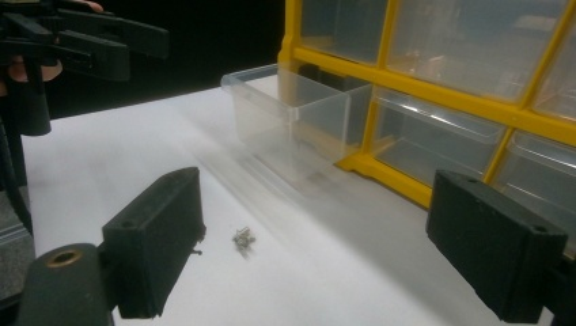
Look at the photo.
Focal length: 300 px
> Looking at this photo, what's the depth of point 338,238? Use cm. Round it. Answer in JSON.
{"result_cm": 26}
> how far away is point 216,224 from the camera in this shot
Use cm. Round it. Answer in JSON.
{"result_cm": 27}
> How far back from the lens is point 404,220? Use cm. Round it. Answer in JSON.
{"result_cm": 29}
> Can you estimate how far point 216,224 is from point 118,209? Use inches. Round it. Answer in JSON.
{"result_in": 4}
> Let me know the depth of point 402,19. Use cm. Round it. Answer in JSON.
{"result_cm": 26}
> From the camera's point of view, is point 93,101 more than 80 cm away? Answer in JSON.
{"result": false}
